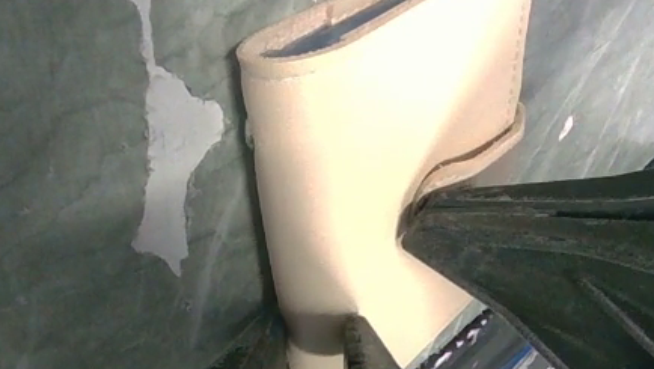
Operator: Of the two, the spot at (76, 36) and the spot at (421, 282), which one is farther back? Tell me briefly.
Robot: I think the spot at (421, 282).
Operator: Of the two, the spot at (466, 83) and the spot at (64, 71), which one is farther back? Tell me briefly.
Robot: I think the spot at (466, 83).
Operator: Of the two, the spot at (353, 71) and the spot at (404, 282), which one is farther back? Tell me briefly.
Robot: I think the spot at (404, 282).
Operator: How far off is the spot at (211, 65) from whoever took this picture? Tell me briefly.
Robot: Roughly 4.3 in from the viewpoint.
